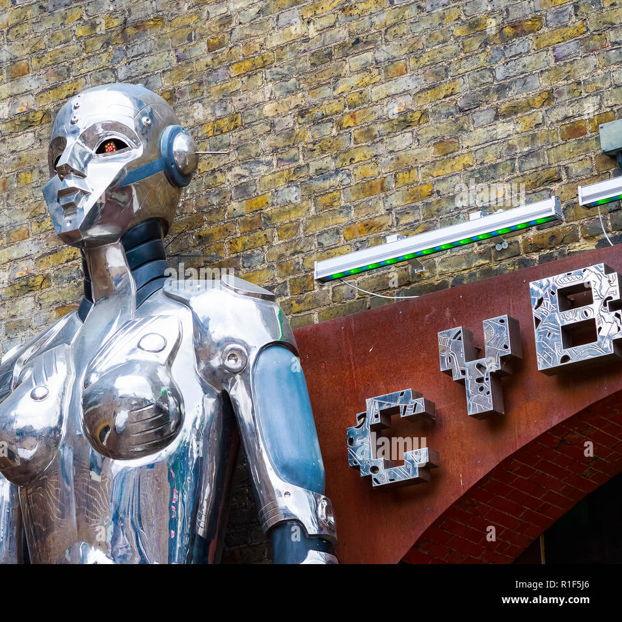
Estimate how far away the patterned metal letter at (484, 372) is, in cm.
511.7
